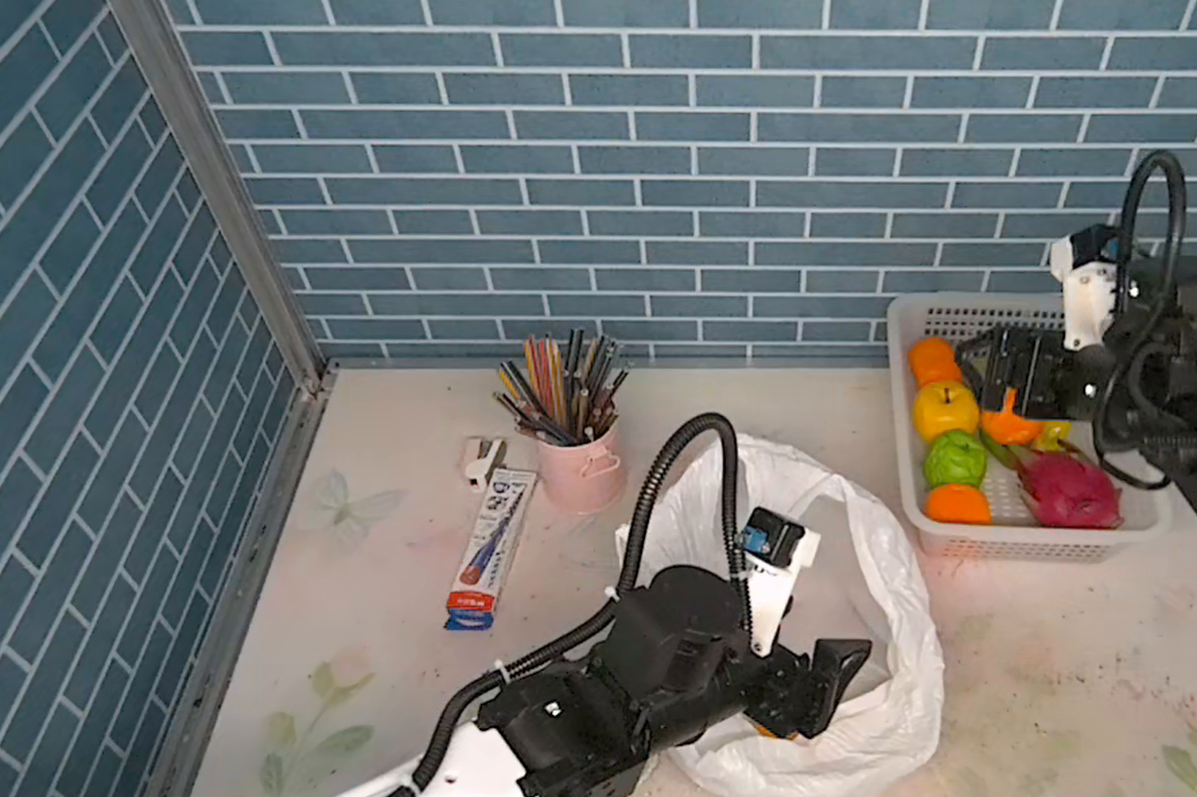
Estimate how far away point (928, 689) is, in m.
0.862
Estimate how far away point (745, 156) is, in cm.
104.1
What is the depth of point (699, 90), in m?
0.989
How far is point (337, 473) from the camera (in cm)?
112.5
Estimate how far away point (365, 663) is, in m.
0.976
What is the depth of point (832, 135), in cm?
102.0
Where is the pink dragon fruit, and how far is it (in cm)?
(1064, 490), 102.2 cm
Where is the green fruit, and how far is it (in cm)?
(956, 457), 106.1 cm
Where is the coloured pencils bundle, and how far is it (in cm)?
(545, 385), 103.0 cm
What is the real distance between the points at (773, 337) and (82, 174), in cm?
72.9
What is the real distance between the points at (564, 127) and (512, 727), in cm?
67.4
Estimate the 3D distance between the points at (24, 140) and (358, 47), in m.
0.298
